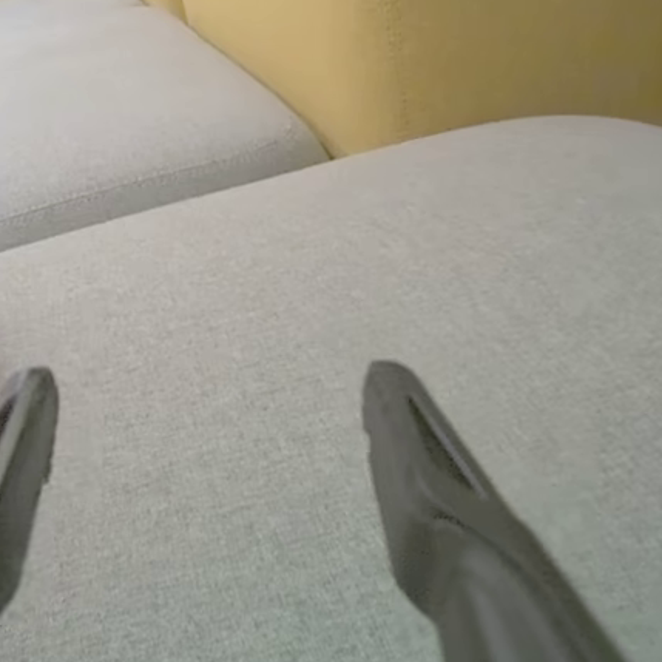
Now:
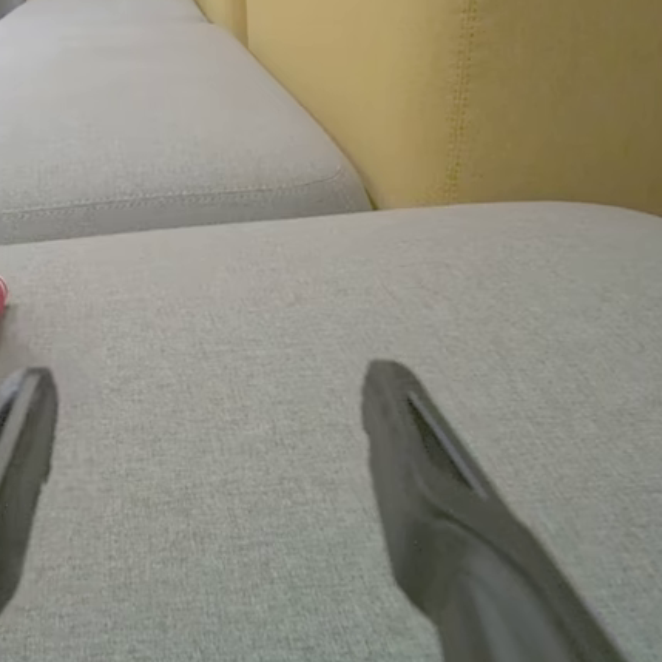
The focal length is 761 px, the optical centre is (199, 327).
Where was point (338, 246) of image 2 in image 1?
[291, 202]
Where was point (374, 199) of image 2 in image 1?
[329, 150]
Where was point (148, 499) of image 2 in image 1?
[127, 483]
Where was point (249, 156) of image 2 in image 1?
[198, 130]
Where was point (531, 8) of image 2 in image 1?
out of view
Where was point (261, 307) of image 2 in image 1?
[220, 276]
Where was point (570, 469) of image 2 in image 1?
[541, 381]
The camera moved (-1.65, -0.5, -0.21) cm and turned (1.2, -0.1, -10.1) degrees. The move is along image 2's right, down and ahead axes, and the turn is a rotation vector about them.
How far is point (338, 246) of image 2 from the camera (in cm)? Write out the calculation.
Match in image 1: (291, 202)
Lens distortion: small
Corrected for the turn = (291, 202) rotated by (-1.2, 0.1, 10.1) degrees = (311, 236)
Parallax in x = 311 − 338 = -27 px
Pixels from centre = 311 − 199 = 112 px
Depth = (focal length × move right − pixels from centre × move ahead) / parallax = (761 × (-1.65) − 112 × (-0.21)) / (-27) = (-1255.65 − (-23.52)) / (-27) = -1232.13 / (-27) = 45.6 cm
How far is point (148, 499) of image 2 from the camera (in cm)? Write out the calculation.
Match in image 1: (127, 483)
Lens distortion: small
Corrected for the turn = (127, 483) rotated by (-1.2, 0.1, 10.1) degrees = (100, 485)
Parallax in x = 100 − 148 = -48 px
Pixels from centre = 100 − 199 = -99 px
Depth = (focal length × move right − pixels from centre × move ahead) / parallax = (761 × (-1.65) − (-99) × (-0.21)) / (-48) = (-1255.65 − 20.79) / (-48) = -1276.44 / (-48) = 26.6 cm
